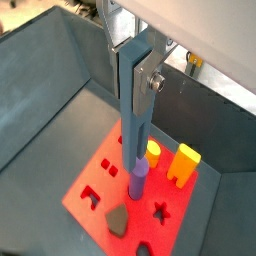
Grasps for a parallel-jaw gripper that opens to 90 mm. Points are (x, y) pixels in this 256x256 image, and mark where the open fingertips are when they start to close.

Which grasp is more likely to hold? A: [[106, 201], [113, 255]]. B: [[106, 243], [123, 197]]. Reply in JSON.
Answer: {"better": "A", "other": "blocked"}

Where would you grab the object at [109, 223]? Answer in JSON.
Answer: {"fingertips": [[101, 227], [132, 222]]}

